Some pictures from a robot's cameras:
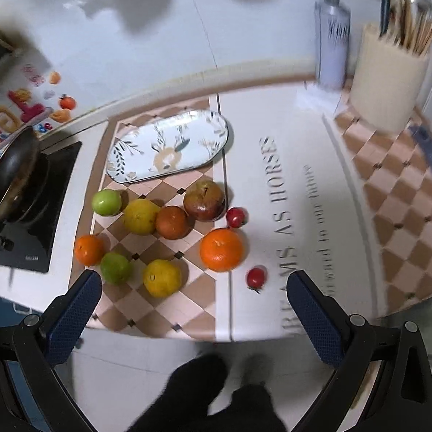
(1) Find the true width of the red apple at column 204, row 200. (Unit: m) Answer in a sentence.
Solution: For the red apple at column 204, row 200, the width is 0.064 metres.
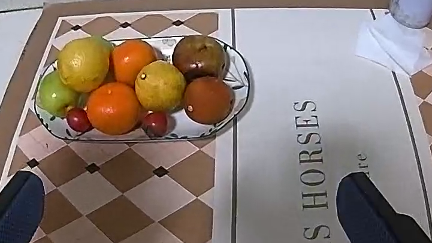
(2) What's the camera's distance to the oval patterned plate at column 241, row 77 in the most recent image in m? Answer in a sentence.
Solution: The oval patterned plate at column 241, row 77 in the most recent image appears at a camera distance of 0.450 metres.
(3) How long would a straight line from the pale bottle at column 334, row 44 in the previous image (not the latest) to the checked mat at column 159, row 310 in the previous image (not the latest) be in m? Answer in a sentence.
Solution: Measured point to point, the pale bottle at column 334, row 44 in the previous image (not the latest) and the checked mat at column 159, row 310 in the previous image (not the latest) are 0.609 metres apart.
